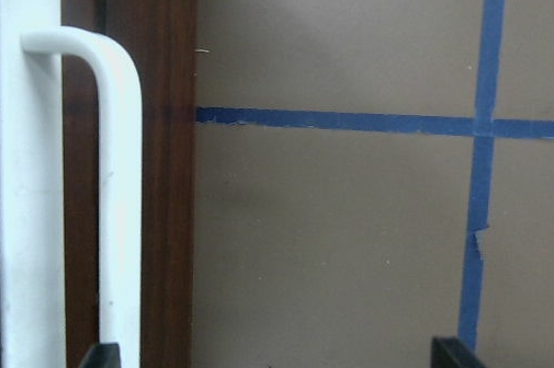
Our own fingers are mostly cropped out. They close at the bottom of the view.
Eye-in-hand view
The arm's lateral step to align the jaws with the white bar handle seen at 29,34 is 2.8 inches left.
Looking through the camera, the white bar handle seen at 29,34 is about 5.7 inches away.
